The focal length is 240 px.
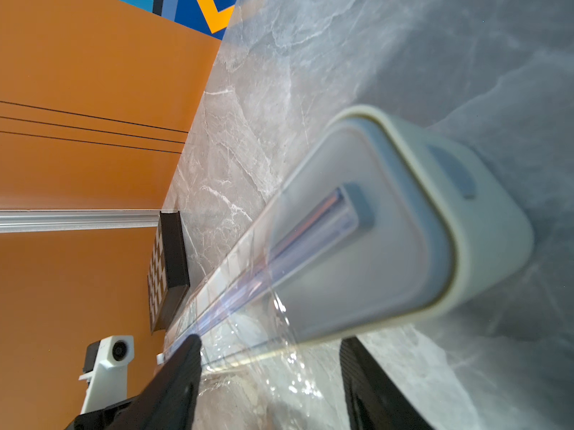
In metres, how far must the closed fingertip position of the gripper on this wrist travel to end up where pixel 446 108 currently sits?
0.12

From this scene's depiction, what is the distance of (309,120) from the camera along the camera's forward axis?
17.1cm

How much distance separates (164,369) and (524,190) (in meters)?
0.13

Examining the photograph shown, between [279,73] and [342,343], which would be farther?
[279,73]

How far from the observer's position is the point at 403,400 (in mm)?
67

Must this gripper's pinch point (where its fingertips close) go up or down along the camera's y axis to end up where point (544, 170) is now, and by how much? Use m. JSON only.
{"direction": "up", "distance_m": 0.062}

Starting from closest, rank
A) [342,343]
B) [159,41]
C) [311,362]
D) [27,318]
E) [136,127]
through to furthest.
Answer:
[342,343] → [311,362] → [159,41] → [136,127] → [27,318]

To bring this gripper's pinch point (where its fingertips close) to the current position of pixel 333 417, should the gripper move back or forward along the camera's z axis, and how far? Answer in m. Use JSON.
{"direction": "forward", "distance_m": 0.059}

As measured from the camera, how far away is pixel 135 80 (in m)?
0.36

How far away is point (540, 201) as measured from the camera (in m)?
0.08

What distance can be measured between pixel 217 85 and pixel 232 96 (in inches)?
2.31

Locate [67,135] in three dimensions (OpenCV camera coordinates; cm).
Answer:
(-40.6, -13.7, 41.6)

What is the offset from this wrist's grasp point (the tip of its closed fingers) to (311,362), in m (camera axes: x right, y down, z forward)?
(0.022, 0.047, 0.076)

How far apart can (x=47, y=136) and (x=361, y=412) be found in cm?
59.6

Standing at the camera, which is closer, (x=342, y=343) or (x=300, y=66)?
(x=342, y=343)

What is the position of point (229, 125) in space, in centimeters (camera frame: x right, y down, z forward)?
(-7.0, -10.1, 28.5)

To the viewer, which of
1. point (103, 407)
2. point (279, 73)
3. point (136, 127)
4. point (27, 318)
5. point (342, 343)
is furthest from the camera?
point (27, 318)

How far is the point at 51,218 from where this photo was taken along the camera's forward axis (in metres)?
0.62

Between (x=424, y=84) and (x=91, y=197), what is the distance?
0.77m

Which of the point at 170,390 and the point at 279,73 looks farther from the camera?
the point at 279,73

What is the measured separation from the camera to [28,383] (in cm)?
51.7

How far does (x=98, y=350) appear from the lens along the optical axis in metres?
0.27

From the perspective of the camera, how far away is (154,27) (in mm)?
301

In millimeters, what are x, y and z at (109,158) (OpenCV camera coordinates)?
(-390, -116, 499)

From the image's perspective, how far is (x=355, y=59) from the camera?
13.9 cm

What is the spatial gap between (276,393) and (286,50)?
0.27 m

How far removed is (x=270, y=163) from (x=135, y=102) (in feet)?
1.10
